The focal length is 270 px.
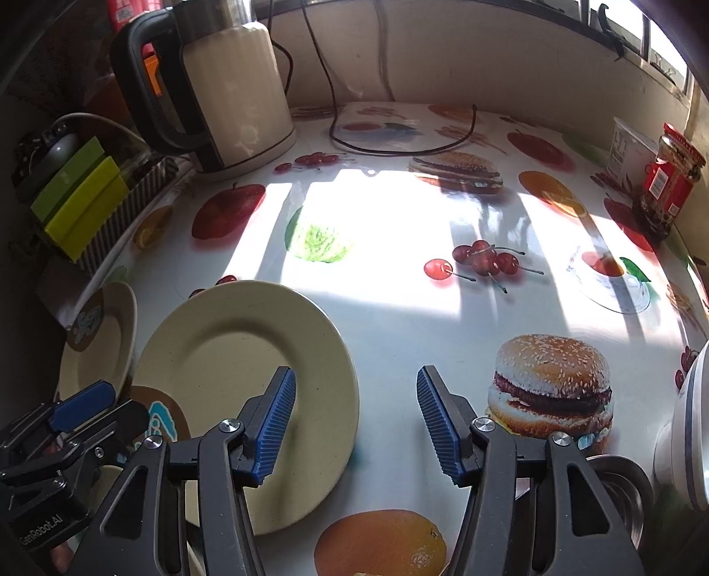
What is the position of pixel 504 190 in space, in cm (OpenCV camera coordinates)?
(13.7, -10.1, 20.7)

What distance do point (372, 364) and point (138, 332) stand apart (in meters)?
0.196

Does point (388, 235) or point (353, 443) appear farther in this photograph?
point (388, 235)

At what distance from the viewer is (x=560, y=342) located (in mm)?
130

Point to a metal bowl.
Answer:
(621, 492)

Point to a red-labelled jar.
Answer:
(669, 186)

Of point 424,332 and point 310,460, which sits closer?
point 310,460

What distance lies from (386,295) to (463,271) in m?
0.054

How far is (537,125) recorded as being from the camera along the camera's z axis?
0.968ft

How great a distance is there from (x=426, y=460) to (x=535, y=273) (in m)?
0.140

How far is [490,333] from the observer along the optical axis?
14.2 centimetres

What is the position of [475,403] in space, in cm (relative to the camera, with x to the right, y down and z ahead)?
(6.3, 5.3, 12.3)

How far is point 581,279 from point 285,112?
13.81 inches

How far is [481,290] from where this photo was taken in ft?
0.516

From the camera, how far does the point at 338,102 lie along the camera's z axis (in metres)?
0.377

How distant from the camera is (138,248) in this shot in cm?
23.7

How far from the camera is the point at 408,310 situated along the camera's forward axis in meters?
0.157

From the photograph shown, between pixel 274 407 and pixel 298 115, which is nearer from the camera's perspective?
pixel 274 407

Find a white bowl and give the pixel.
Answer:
[687, 434]

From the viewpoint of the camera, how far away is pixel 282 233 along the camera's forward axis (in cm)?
20.5
